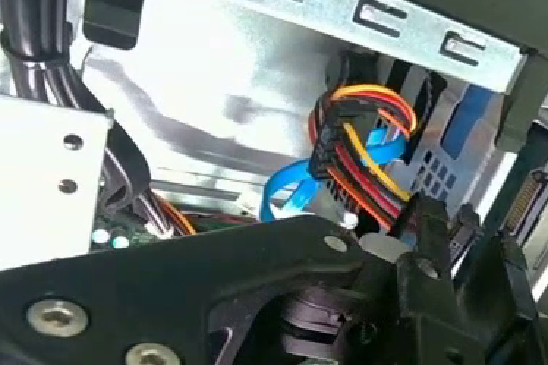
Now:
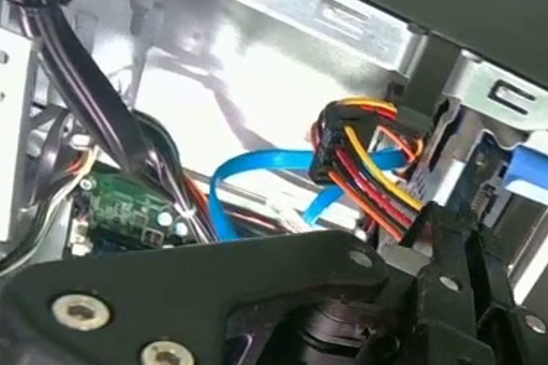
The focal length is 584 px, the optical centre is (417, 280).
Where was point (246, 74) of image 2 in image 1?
[165, 54]
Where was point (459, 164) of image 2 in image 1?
[511, 156]
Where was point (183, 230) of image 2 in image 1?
[125, 243]
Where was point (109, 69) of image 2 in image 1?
hidden
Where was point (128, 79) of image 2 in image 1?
hidden
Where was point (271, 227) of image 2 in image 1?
[245, 225]
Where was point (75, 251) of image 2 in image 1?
hidden
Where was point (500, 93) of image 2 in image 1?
out of view
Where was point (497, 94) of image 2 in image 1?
out of view
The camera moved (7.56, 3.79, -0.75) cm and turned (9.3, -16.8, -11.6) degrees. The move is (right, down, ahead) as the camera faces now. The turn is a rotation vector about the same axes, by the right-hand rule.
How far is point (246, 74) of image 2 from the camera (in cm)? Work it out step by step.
In image 1: (165, 54)
Lens distortion: small
With the camera's turn undone = (165, 54) rotated by (-9.3, 16.8, 11.6) degrees = (391, 144)
Disparity in x = 391 - 246 = 145 px
Pixels from centre = 391 - 417 = -26 px
Depth = (focal length × move right - pixels from centre × move ahead) / disparity = (584 × 7.56 - (-26) × (-0.75)) / 145 = (4415.04 - 19.5) / 145 = 4395.54 / 145 = 30.3 cm
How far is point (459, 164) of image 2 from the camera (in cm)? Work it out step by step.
In image 1: (511, 156)
Lens distortion: small
With the camera's turn undone = (511, 156) rotated by (-9.3, 16.8, 11.6) degrees = (713, 286)
Disparity in x = 713 - 459 = 254 px
Pixels from centre = 713 - 417 = 296 px
Depth = (focal length × move right - pixels from centre × move ahead) / disparity = (584 × 7.56 - 296 × (-0.75)) / 254 = (4415.04 - (-222)) / 254 = 4637.04 / 254 = 18.3 cm
